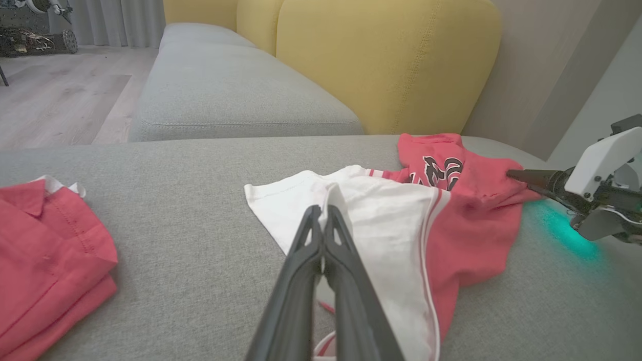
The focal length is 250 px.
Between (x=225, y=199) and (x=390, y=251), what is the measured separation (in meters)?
0.172

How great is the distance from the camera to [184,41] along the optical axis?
1.223 meters

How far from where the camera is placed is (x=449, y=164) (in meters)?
0.299

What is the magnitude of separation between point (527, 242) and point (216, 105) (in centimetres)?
58.8

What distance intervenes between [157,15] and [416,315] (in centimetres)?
373.2

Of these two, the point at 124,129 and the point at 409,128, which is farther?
the point at 124,129

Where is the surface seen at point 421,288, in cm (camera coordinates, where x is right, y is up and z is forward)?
(5.7, -6.1, 13.8)

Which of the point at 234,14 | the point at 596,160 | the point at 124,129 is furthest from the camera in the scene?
the point at 234,14

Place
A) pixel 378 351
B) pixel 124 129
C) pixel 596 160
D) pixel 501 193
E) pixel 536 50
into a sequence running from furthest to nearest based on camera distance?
pixel 124 129
pixel 536 50
pixel 501 193
pixel 596 160
pixel 378 351

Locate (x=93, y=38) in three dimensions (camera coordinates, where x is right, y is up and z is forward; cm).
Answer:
(-242.1, 151.9, 258.5)

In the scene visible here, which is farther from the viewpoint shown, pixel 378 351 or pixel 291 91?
pixel 291 91

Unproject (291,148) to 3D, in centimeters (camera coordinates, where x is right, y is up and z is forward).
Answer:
(-4.3, 4.7, 37.3)

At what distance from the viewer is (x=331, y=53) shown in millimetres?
896

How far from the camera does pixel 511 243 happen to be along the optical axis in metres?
0.250

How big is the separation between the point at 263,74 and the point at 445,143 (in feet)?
2.017

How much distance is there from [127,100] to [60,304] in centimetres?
170.0

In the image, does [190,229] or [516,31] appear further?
[516,31]

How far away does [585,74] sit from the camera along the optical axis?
0.624m

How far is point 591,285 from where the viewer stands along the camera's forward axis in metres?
0.232

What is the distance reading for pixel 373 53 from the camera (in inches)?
27.35

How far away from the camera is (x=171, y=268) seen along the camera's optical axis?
0.176 metres

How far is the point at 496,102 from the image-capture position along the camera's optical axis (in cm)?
71.7

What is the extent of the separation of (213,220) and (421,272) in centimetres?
17.4
